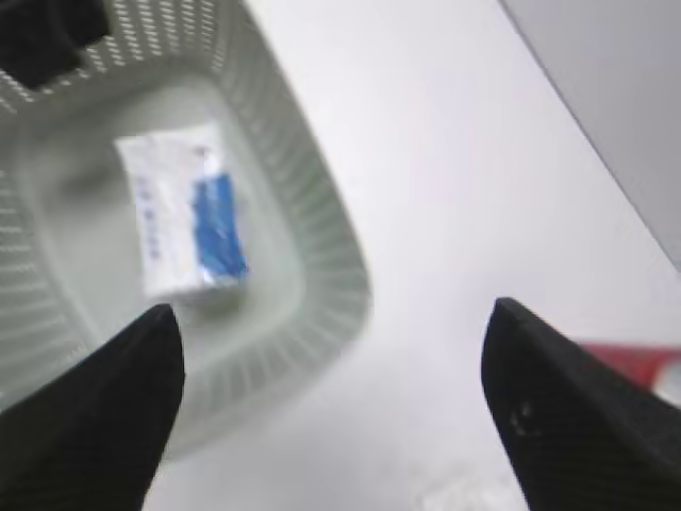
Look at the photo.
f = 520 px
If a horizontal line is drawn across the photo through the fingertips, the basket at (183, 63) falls above it.
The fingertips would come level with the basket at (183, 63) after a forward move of 28.8 cm.
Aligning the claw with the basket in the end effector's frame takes 10.2 cm left and 3.1 cm up.
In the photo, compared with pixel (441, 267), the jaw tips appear lower.
